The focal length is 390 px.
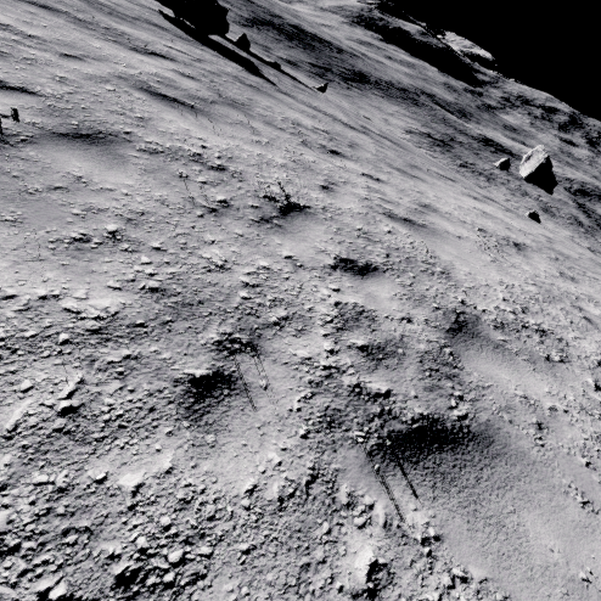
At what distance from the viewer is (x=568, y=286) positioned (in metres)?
7.08

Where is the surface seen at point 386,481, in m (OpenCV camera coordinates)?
(0.44, 0.94, 2.10)

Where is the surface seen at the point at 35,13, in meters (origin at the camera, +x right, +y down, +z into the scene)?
(-4.61, -4.99, 6.35)

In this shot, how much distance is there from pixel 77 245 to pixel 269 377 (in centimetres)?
158

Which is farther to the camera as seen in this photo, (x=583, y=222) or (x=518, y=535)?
(x=583, y=222)

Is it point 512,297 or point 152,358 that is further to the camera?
point 512,297

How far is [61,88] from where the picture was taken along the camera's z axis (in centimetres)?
429

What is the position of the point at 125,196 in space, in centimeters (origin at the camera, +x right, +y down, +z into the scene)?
(-150, -89, 321)

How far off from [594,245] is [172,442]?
5920 cm

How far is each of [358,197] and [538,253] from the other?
4.82 metres

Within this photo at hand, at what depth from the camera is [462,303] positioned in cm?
434

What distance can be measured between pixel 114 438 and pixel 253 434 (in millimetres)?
657

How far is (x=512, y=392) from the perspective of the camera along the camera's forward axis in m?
3.32

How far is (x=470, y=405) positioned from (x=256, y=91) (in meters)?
8.54

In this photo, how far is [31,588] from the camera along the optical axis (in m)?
1.20

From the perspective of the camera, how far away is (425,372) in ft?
9.93

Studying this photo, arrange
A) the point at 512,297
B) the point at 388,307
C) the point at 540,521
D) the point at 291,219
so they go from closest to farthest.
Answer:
the point at 540,521, the point at 388,307, the point at 291,219, the point at 512,297

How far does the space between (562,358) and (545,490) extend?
217 centimetres

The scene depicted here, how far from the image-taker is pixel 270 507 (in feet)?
5.66

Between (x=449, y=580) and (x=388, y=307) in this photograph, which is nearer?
(x=449, y=580)

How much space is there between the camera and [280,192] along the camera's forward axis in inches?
181

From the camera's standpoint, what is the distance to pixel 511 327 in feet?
14.3

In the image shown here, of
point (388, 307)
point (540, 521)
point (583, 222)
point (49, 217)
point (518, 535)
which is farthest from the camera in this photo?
point (583, 222)
